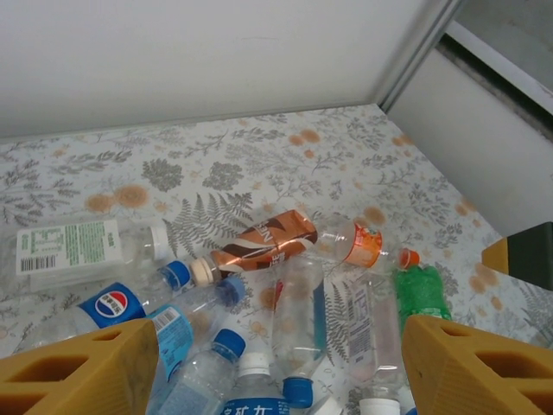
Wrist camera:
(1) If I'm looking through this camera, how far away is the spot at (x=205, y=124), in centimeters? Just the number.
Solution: 59
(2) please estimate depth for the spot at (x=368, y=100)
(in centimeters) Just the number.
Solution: 90
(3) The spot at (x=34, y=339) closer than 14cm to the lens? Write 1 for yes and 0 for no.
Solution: 0
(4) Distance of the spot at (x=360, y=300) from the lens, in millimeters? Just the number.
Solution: 418
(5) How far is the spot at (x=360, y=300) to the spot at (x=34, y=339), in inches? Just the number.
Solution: 13
